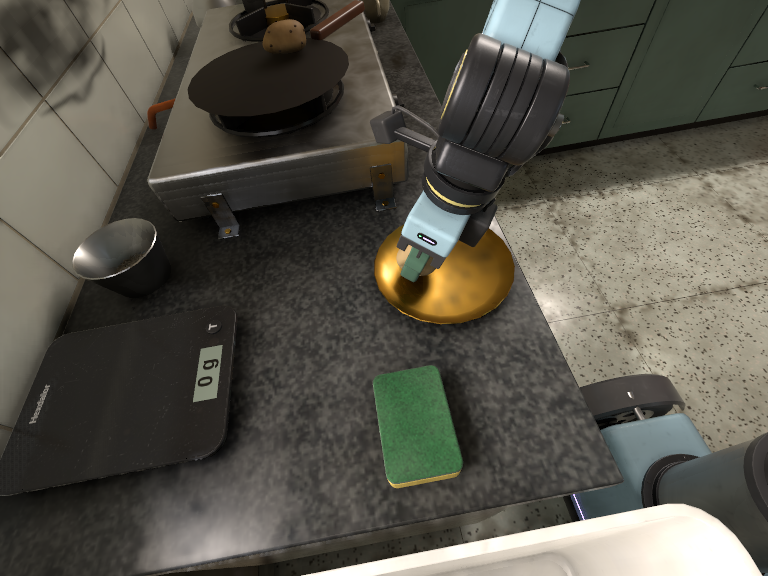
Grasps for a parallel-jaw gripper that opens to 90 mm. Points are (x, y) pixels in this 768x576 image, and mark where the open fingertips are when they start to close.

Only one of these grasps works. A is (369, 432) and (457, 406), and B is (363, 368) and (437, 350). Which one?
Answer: A

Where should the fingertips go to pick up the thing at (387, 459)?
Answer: [[370, 435], [460, 418]]

